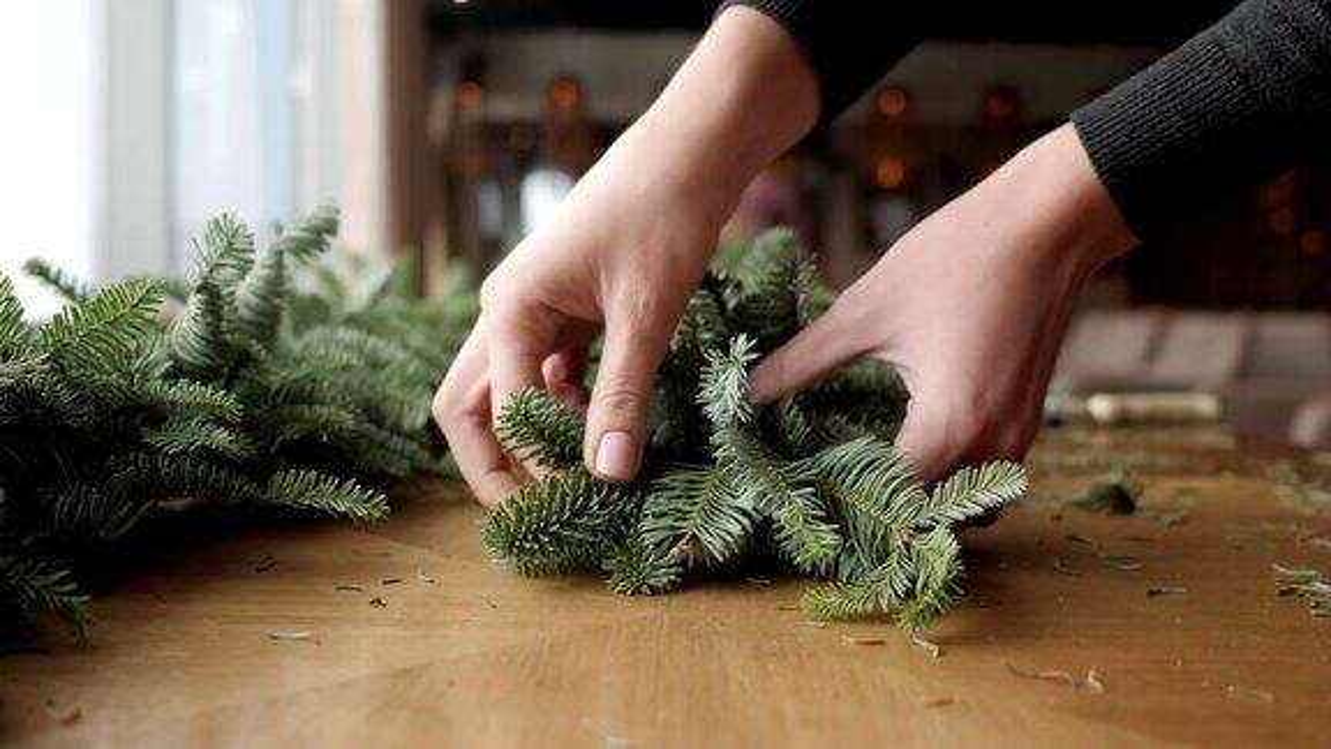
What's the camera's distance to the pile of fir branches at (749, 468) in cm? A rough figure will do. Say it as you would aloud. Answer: One hundred three centimetres.
